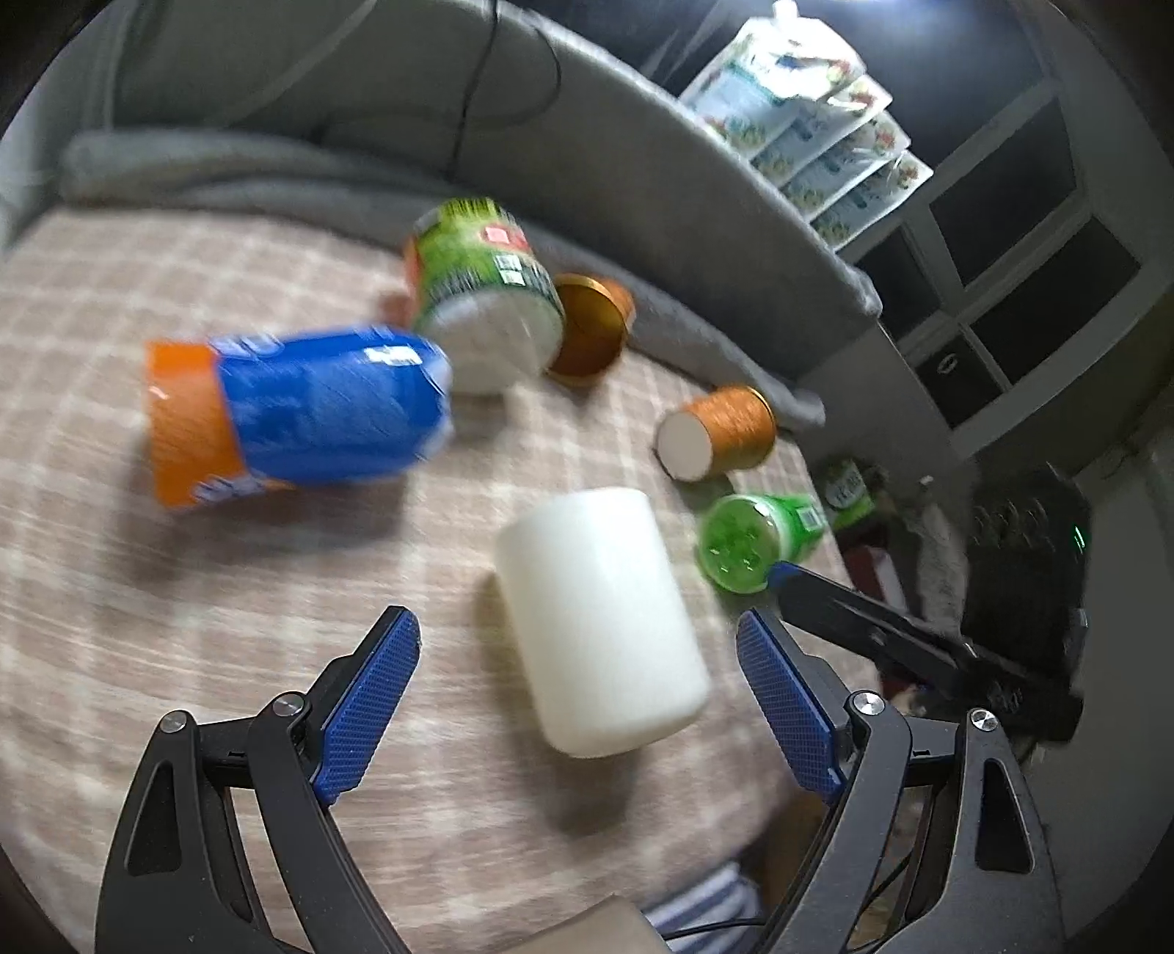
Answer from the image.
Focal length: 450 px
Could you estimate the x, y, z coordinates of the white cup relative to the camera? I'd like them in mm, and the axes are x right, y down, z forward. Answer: 11, 57, 139
